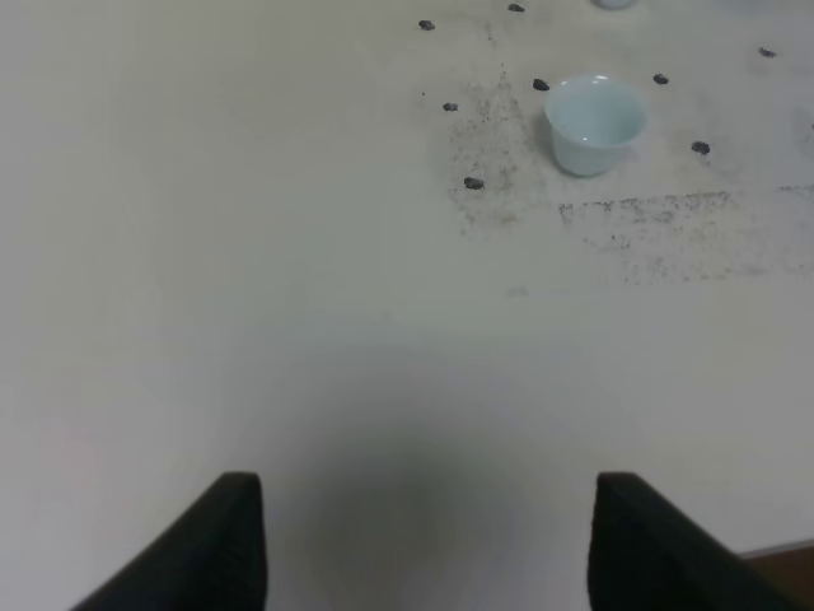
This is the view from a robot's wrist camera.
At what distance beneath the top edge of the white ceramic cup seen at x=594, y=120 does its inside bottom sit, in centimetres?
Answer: 2.7
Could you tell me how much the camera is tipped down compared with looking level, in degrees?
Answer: 56
